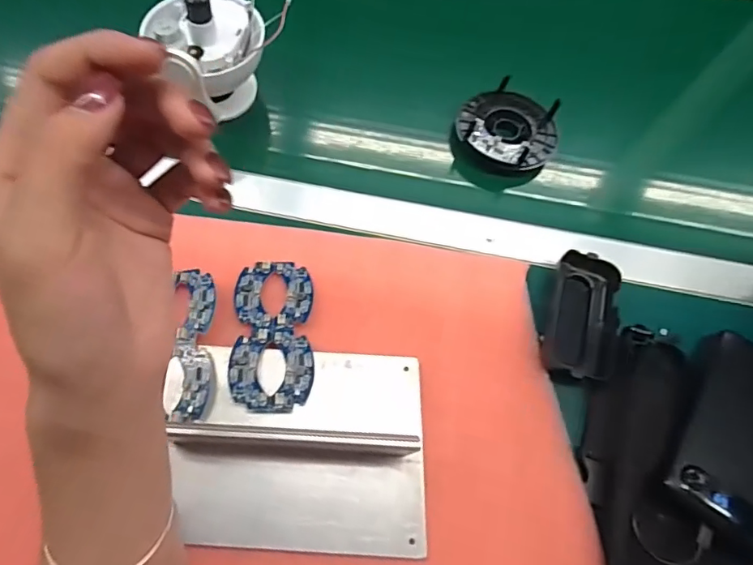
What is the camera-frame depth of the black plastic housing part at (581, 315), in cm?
41.1
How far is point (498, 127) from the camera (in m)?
0.48
